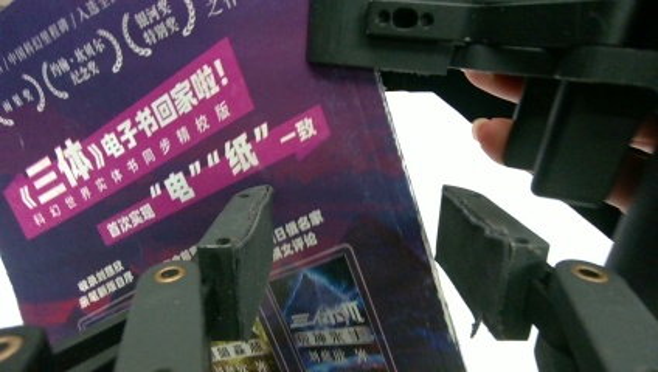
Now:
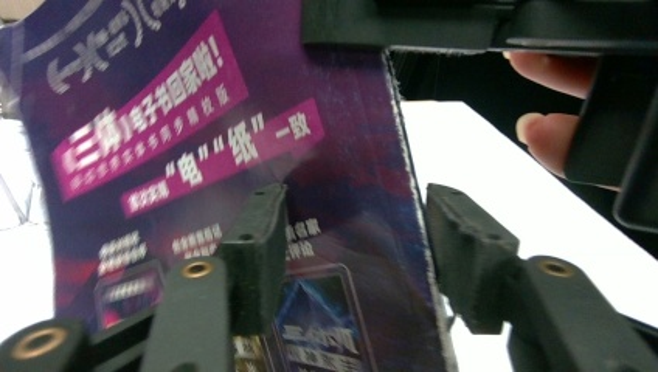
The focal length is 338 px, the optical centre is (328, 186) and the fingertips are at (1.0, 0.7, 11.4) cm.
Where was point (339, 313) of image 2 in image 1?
[344, 290]
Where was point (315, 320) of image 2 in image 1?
[322, 302]
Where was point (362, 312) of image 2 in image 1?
[366, 282]
